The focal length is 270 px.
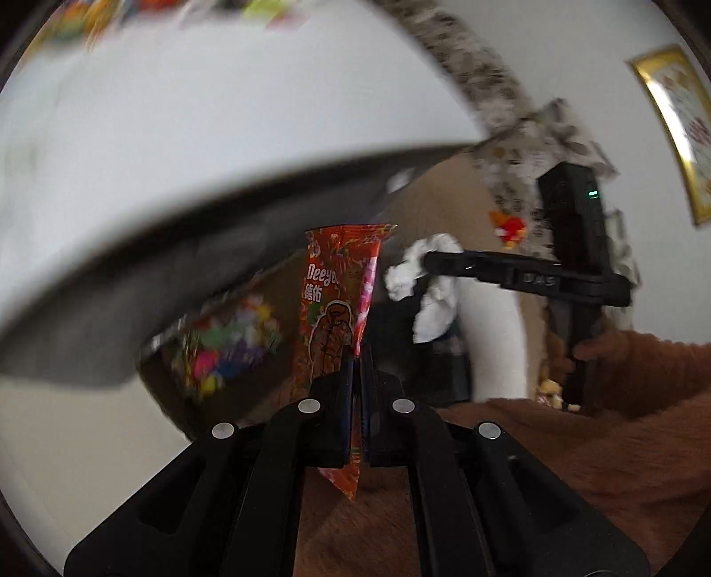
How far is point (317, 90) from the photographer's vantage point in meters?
0.158

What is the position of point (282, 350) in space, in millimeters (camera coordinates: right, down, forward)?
(-212, 172, 730)

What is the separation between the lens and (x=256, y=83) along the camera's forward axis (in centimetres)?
13.0

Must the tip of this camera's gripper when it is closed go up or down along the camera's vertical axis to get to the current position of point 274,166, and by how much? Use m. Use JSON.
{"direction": "up", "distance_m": 0.097}

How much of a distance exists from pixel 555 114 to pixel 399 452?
156.0cm

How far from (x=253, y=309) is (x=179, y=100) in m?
0.675

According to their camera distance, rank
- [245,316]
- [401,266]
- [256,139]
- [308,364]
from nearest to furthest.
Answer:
[256,139]
[308,364]
[401,266]
[245,316]

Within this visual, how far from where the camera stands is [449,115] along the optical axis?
28.4cm

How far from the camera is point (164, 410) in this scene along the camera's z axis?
30.4 cm

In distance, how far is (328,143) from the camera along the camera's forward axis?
15.1 centimetres

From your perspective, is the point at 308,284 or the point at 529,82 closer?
the point at 308,284

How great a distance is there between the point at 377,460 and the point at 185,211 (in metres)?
0.121

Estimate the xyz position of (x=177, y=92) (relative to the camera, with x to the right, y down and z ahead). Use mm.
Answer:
(-102, -111, 98)

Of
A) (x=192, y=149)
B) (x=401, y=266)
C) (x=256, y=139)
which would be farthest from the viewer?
(x=401, y=266)

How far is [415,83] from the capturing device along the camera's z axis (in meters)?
0.261

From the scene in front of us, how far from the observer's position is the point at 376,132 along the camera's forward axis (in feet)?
0.598

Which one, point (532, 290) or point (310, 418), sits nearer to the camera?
point (310, 418)

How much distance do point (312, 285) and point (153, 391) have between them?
35.2cm

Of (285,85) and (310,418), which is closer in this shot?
(310,418)

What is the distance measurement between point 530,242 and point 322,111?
58.15 inches

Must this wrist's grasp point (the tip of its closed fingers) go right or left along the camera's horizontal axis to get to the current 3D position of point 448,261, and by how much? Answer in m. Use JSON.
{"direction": "right", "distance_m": 0.070}

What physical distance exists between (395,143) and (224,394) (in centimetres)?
68.5

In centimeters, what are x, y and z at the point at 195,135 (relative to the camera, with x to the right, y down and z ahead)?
(-8.1, -7.6, 10.2)

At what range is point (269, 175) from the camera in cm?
12.5

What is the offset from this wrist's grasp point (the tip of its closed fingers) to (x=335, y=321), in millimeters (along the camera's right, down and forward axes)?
(-11, -18, 5)

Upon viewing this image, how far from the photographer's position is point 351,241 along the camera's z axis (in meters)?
0.129

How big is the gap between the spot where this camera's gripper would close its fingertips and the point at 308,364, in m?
0.036
